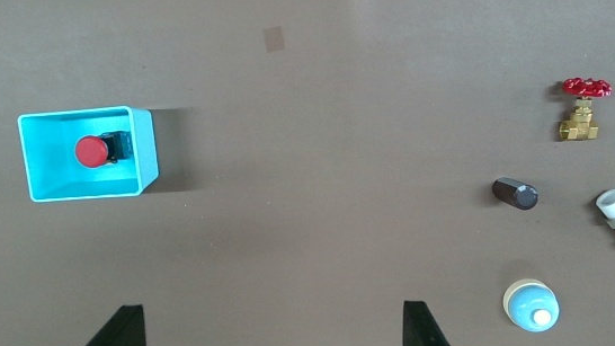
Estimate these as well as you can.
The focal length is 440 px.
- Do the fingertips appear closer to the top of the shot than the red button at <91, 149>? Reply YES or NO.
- NO
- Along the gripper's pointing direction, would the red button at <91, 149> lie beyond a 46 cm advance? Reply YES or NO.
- NO
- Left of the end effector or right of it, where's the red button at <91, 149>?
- left
